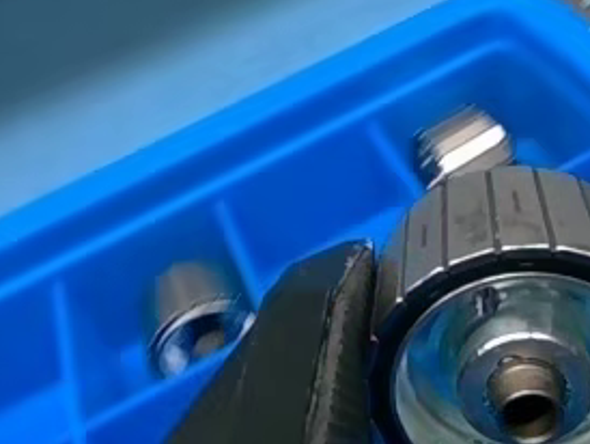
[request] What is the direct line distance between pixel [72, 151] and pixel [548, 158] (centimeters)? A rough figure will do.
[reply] Approximately 22 cm.
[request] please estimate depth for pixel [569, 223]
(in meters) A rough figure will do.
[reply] Around 0.08 m.
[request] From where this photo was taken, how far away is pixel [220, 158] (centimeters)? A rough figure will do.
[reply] Close to 25 cm.
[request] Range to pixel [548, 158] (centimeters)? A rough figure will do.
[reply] Roughly 26 cm from the viewpoint.
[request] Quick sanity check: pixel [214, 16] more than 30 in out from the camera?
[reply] no
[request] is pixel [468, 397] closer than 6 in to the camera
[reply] yes
